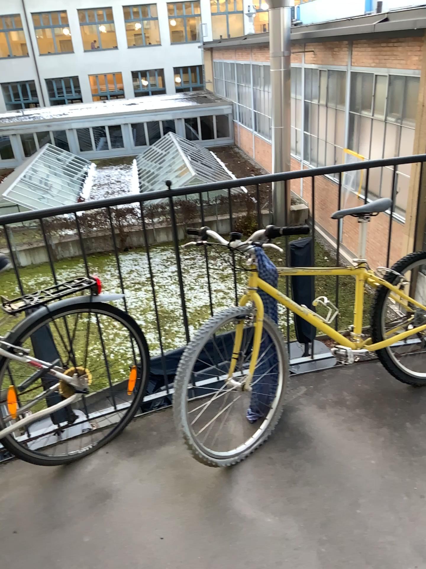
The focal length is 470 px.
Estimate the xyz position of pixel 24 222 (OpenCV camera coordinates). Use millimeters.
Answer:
(-704, -210, 1772)

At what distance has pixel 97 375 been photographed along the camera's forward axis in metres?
2.01

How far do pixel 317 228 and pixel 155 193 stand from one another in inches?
30.5

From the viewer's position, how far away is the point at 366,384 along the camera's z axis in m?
2.26

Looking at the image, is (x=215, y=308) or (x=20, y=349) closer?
(x=20, y=349)

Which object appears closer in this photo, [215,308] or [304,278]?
[215,308]

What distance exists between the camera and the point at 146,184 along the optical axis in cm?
195

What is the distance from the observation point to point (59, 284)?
1.85 m

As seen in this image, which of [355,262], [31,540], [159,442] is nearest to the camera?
[31,540]

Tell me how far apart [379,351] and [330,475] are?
2.04 feet

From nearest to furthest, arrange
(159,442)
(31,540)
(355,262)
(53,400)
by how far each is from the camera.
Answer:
(31,540)
(53,400)
(159,442)
(355,262)

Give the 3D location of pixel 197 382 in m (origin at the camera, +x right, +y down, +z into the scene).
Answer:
(-0.07, 0.48, 2.18)

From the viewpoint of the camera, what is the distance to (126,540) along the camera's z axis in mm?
1632

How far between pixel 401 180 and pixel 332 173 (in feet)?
1.05

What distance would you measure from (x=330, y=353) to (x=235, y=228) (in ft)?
3.14

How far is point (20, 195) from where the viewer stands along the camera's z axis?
1.85 m

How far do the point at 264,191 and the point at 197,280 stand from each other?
18.9 inches

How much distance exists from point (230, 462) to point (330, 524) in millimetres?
426

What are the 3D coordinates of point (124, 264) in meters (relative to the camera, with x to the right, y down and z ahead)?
(-0.36, -0.06, 1.96)

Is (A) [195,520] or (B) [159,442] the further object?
(B) [159,442]

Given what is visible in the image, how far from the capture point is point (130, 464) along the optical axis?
193cm

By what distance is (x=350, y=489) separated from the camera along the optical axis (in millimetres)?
1751

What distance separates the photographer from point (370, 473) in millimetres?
1805
